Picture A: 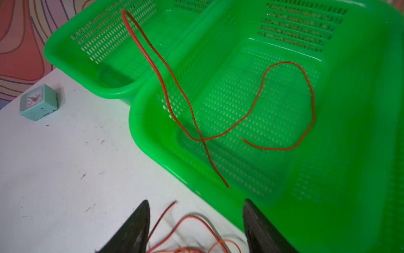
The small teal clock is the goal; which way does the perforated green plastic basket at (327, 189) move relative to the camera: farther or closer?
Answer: farther
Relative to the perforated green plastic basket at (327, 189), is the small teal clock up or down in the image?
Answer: up
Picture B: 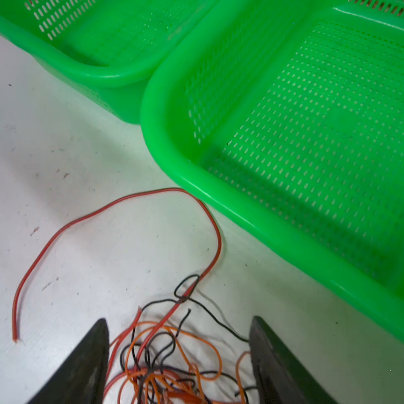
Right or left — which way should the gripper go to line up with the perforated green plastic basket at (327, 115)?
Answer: right
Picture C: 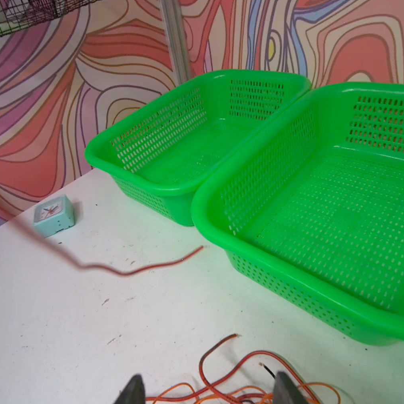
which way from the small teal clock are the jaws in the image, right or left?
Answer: right
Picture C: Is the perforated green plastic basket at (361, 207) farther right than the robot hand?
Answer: yes
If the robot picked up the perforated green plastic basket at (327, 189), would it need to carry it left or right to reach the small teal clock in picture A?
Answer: left
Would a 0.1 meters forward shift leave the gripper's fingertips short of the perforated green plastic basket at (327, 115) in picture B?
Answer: yes
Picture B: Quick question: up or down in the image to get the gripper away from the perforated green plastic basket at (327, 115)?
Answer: down
